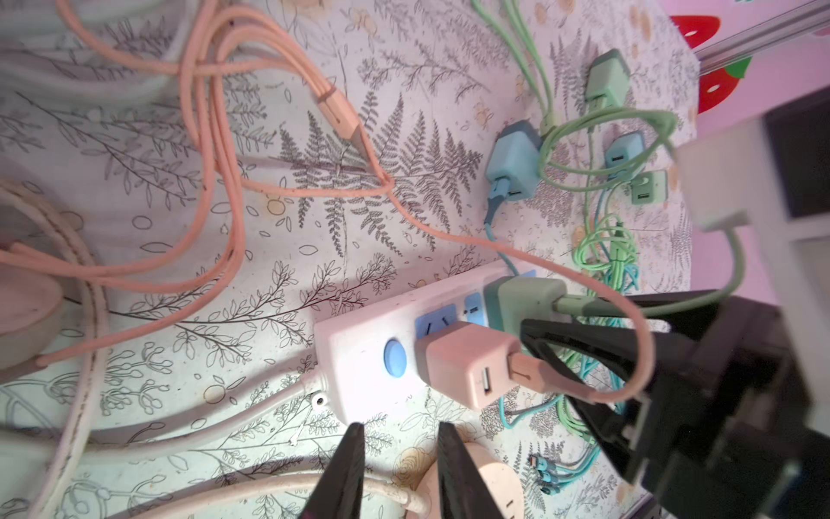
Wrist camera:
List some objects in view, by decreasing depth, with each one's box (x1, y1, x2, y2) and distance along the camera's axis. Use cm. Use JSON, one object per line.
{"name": "green charging cable", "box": [572, 214, 638, 292], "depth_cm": 30.7}
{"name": "blue charging cable", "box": [535, 445, 600, 494], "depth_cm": 30.4}
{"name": "green charging cable", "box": [471, 0, 554, 135], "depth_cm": 26.1}
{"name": "blue charging cable", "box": [484, 177, 520, 276], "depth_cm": 22.9}
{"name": "blue usb charger", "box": [485, 120, 541, 201], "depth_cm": 22.5}
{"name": "beige round object", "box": [406, 443, 525, 519], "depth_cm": 22.3}
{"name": "white power strip", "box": [314, 261, 511, 424], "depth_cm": 15.6}
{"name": "pink charging cable", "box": [0, 0, 655, 403], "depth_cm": 12.9}

